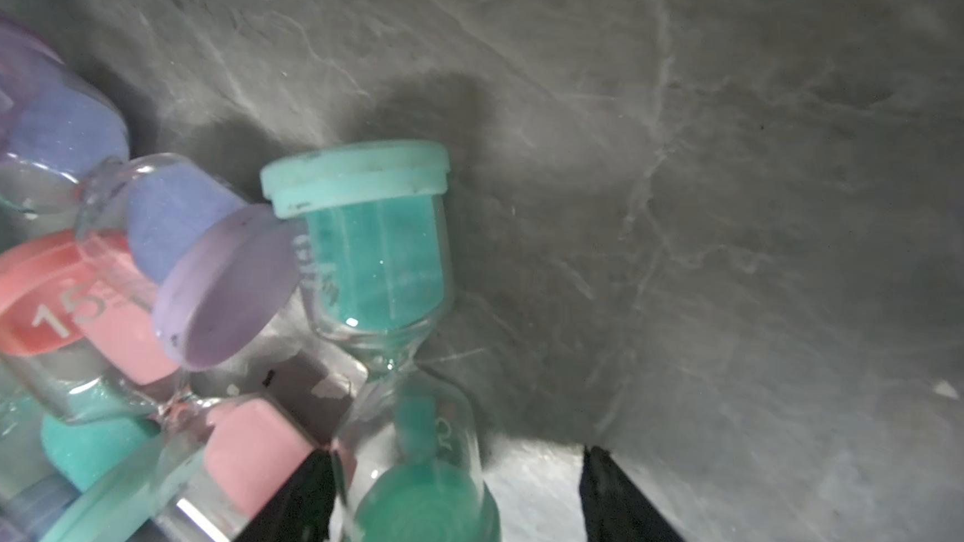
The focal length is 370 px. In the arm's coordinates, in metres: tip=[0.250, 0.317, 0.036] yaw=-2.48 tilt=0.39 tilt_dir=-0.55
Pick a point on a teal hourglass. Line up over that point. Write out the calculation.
Teal hourglass: pixel (388, 256)
Where the gripper would land: (468, 418)
Gap right in the picture ≈ -0.018 m
Gap up in the picture ≈ 0.052 m
Picture right, in the arm's axes = (cos(yaw), sin(yaw)) = (cos(-2.48), sin(-2.48)) = (-0.789, -0.614)
Picture up, in the arm's axes = (-sin(yaw), cos(yaw)) = (0.614, -0.789)
Move = gap right × picture right + gap up × picture up = -0.018 × (-0.789, -0.614) + 0.052 × (0.614, -0.789) = (0.046, -0.030) m
Target = tip + move = (0.250, 0.317) + (0.046, -0.030) = (0.296, 0.287) m
Distance to move = √(0.046² + (-0.030)²) = 0.055 m
Lined up to begin with (within 0.02 m)? 0.055 ≥ 0.02, so no
